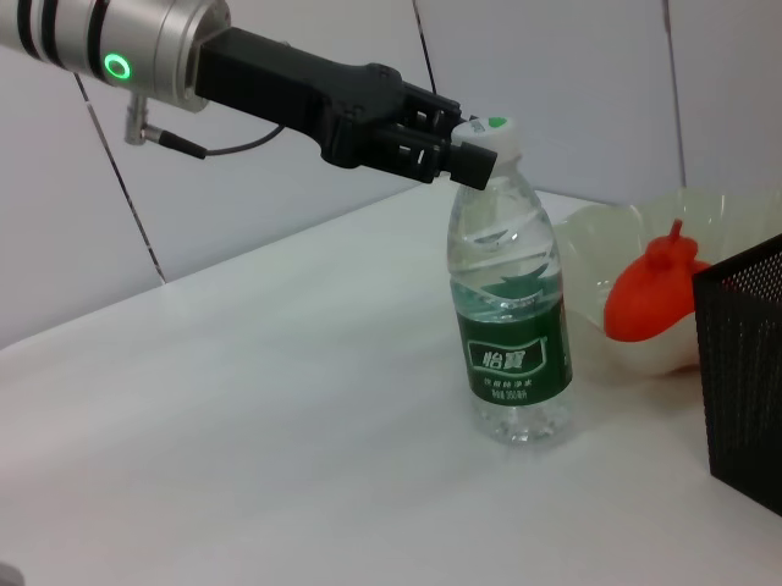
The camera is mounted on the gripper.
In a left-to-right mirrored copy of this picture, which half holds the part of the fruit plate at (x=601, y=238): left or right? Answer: left
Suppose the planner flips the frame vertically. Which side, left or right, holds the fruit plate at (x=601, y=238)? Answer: right
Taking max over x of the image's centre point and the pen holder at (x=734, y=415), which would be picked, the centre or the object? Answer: the object
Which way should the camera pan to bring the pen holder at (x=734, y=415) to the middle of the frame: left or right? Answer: right
